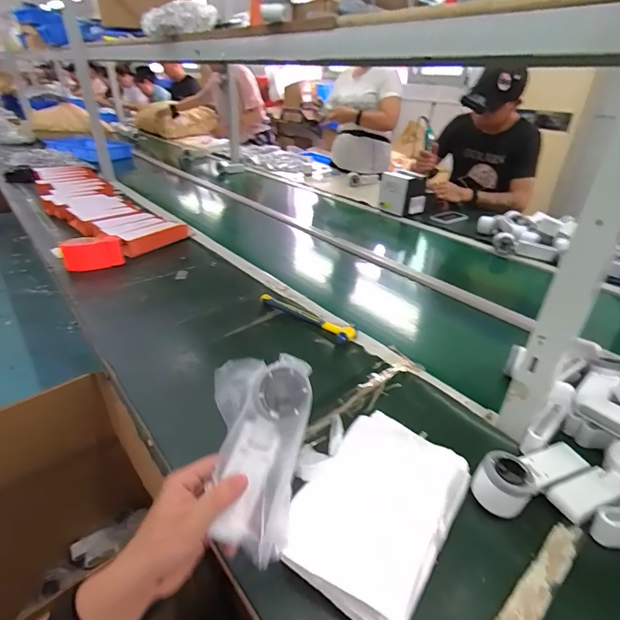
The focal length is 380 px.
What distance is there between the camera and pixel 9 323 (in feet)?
6.586

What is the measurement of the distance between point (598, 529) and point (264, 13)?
0.908 m

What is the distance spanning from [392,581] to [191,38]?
1.130 m

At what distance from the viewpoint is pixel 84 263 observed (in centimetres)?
98.9

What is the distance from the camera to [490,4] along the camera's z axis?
1.439 feet

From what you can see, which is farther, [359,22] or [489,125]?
[489,125]

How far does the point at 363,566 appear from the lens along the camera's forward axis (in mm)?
388

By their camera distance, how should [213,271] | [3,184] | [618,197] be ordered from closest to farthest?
[618,197]
[213,271]
[3,184]

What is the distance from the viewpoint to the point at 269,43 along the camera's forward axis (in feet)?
2.414

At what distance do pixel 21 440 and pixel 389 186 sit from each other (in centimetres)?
138.0

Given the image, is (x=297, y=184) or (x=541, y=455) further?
(x=297, y=184)

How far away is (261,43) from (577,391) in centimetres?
83.2

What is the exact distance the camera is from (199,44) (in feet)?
2.946

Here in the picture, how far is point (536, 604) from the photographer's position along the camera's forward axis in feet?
1.279

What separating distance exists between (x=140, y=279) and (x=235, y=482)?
0.776 metres

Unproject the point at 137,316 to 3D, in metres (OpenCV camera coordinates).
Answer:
(-0.384, 0.014, 0.845)

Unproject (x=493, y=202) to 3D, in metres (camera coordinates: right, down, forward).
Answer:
(0.726, -0.423, 1.502)

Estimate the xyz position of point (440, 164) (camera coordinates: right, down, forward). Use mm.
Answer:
(616, -685, 1792)

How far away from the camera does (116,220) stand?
120.0cm

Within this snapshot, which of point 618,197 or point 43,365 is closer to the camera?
point 618,197

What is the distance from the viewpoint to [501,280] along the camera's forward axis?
4.071 ft

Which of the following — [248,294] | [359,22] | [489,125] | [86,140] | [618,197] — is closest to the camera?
[618,197]

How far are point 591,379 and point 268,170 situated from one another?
1755mm
